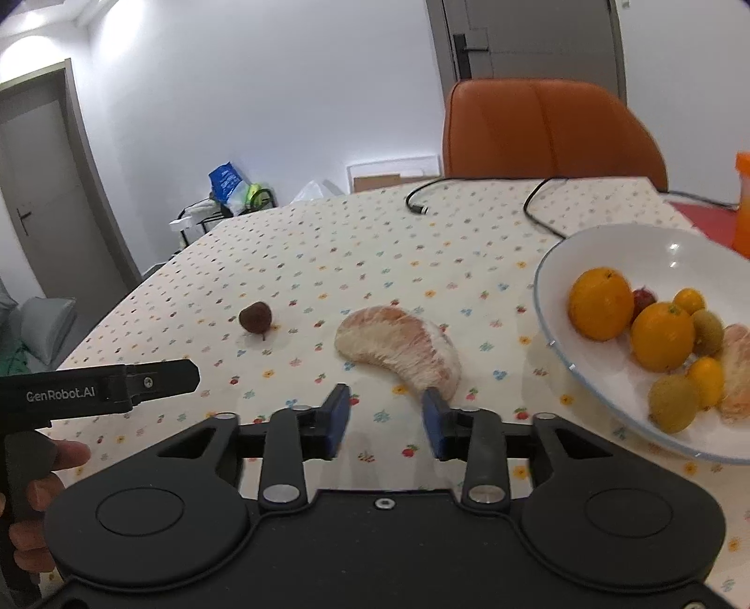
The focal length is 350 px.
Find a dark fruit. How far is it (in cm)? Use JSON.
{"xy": [253, 318], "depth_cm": 24.3}
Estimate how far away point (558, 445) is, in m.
0.070
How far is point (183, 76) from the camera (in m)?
1.440
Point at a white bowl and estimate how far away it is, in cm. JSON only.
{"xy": [668, 261], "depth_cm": 19.4}
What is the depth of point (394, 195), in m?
0.458
